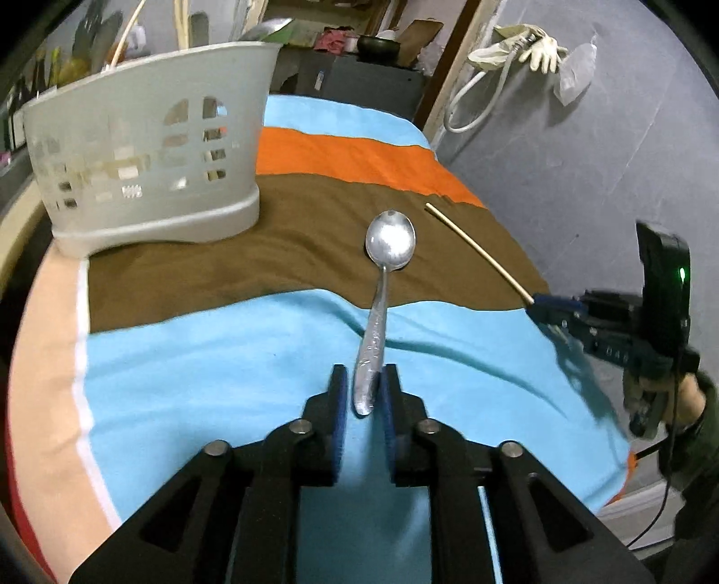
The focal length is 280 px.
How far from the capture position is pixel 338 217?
23.0 cm

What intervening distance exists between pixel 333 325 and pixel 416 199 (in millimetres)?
203

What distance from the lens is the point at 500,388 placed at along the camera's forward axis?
0.158 metres

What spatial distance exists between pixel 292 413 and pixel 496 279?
22.0cm

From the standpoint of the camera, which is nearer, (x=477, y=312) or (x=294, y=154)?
(x=477, y=312)

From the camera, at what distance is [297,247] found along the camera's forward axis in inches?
7.65

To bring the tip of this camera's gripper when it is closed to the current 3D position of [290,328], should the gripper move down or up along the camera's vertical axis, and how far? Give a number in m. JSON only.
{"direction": "up", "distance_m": 0.022}

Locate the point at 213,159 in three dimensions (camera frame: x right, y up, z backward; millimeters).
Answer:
(-87, 85, -130)

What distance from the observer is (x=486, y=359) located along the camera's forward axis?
0.537ft

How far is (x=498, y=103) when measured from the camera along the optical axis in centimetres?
70.0

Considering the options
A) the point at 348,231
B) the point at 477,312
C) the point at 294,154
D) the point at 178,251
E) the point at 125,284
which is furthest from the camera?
the point at 294,154

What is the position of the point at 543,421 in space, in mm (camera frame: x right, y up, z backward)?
(130, -84, -152)

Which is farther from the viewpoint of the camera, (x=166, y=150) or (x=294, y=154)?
(x=294, y=154)

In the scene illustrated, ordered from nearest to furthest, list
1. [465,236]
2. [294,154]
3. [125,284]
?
[125,284] < [465,236] < [294,154]

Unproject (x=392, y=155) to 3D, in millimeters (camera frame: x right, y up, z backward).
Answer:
(48, 224, -373)

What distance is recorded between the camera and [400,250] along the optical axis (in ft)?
0.649

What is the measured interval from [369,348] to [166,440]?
11.2 centimetres

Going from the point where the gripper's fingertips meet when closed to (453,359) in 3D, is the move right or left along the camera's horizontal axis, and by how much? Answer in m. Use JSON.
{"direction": "right", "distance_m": 0.057}

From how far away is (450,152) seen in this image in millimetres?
948

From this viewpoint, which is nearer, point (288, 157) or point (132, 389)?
point (132, 389)

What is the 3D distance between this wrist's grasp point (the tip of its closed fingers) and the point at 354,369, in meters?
0.008

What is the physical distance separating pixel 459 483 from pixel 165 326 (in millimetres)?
156

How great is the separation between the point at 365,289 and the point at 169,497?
0.158 meters

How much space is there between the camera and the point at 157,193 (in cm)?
12.2

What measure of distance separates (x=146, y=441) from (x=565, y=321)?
11.90 inches

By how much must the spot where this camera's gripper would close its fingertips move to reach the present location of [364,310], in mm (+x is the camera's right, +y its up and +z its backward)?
(2, 31, -31)

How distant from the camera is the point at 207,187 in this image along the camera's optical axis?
14.2cm
